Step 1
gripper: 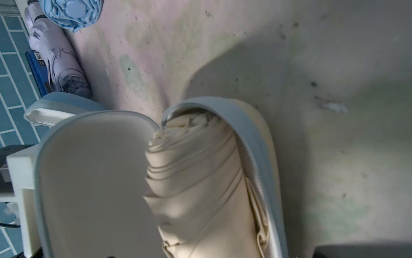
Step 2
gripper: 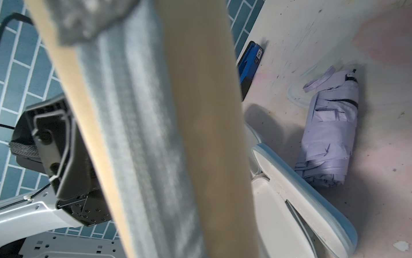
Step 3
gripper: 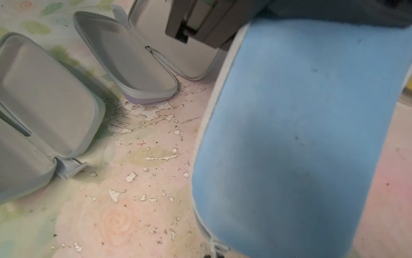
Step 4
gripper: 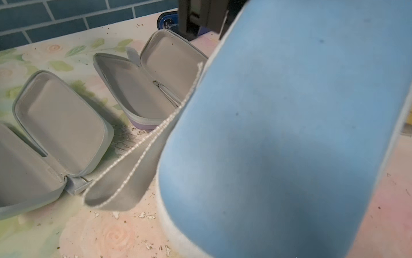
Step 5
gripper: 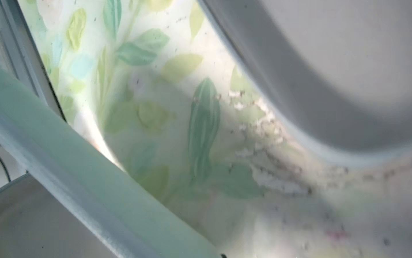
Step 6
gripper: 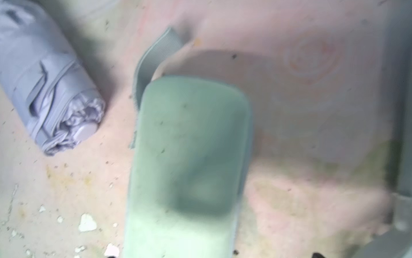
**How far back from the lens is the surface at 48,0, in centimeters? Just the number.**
20.3

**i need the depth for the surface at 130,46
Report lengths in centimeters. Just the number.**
18.3

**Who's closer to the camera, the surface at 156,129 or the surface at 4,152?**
surface at 156,129

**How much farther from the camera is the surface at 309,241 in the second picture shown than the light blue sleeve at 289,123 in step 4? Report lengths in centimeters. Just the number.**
17.6

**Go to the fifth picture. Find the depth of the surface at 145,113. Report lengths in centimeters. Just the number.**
15.5

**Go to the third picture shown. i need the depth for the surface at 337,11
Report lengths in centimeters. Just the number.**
8.1

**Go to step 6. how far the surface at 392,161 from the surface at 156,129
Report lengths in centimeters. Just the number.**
16.7

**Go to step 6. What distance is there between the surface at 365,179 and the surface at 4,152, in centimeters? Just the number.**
34.4

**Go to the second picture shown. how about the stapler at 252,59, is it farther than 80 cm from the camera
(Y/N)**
N

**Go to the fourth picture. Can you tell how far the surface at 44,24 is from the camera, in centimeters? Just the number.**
47.4

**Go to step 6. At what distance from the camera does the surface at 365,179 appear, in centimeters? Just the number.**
13.9

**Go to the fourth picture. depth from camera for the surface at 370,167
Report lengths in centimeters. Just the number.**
6.1

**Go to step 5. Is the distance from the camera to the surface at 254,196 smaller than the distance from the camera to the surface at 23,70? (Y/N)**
Y

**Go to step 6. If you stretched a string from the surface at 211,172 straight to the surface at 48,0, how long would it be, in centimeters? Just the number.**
22.6

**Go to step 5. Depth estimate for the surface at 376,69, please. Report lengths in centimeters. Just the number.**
8.5

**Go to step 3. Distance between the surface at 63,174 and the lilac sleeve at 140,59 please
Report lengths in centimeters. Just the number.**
18.8

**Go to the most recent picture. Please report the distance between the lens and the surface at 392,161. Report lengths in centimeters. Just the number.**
13.6

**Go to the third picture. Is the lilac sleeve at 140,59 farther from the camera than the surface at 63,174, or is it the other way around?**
lilac sleeve at 140,59

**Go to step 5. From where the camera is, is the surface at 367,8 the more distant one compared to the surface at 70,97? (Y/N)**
N

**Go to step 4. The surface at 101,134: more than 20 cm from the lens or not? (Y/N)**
Y

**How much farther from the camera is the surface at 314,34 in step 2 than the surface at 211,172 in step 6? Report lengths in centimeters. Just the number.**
29.4

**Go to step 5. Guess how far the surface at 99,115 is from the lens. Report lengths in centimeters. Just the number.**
18.6

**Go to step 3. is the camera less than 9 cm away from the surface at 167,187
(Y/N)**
N

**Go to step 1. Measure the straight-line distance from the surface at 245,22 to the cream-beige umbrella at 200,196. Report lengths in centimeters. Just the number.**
7.2

